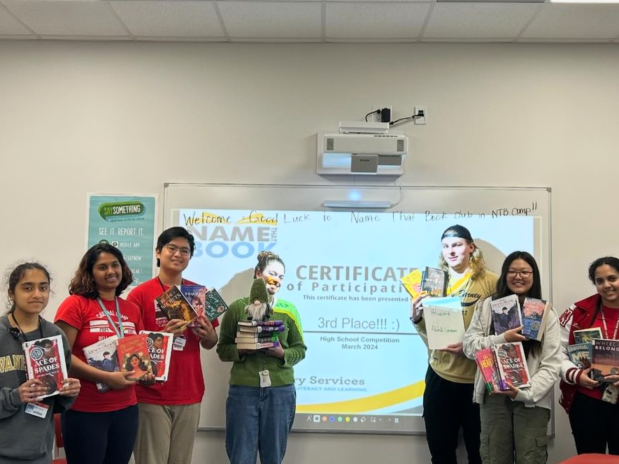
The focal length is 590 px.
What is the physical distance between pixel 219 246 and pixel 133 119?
107cm

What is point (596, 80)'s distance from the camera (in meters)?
3.92

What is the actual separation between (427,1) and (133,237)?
93.6 inches

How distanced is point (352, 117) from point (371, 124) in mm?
245

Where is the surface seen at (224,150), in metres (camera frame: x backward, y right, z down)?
(-3.99, -0.57, -0.55)

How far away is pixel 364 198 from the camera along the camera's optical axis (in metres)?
3.90

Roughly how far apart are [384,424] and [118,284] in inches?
74.5

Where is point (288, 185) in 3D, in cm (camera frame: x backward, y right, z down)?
(-393, -14, -31)

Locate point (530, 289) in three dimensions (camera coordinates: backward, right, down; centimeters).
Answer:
(-310, 119, 31)

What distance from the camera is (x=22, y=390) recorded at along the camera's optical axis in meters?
2.38

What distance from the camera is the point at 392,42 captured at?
4.01 metres

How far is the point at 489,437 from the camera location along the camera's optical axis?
2996 mm

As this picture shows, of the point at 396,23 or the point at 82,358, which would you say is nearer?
the point at 82,358

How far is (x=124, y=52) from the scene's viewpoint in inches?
162

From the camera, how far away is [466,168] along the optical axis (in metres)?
3.89

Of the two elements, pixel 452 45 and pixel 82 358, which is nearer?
pixel 82 358

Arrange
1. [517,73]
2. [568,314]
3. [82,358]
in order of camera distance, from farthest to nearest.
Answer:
1. [517,73]
2. [568,314]
3. [82,358]

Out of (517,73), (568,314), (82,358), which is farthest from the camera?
(517,73)

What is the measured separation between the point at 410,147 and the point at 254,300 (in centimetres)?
153

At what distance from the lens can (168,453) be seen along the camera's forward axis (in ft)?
10.3

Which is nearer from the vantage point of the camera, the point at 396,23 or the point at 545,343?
the point at 545,343

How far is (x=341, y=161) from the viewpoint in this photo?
3.83m

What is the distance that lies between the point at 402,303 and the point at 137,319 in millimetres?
1677
